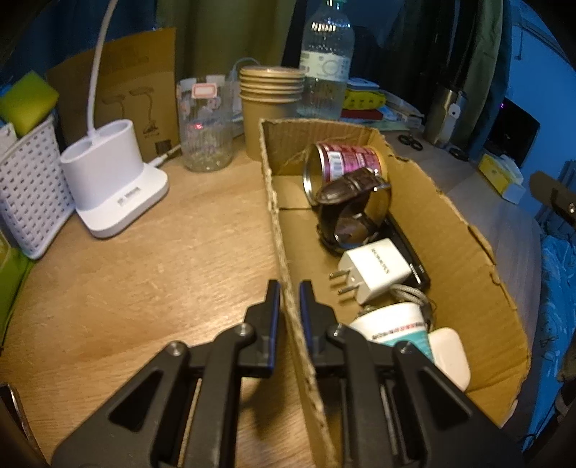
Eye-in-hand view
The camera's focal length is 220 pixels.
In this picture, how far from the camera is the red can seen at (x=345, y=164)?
6.4 inches

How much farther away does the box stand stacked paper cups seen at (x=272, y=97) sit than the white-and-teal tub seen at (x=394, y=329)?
4.2 inches

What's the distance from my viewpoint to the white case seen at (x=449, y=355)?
3.4 inches

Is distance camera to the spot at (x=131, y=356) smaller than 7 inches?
Yes

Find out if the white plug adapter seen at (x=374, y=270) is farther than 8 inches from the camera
No

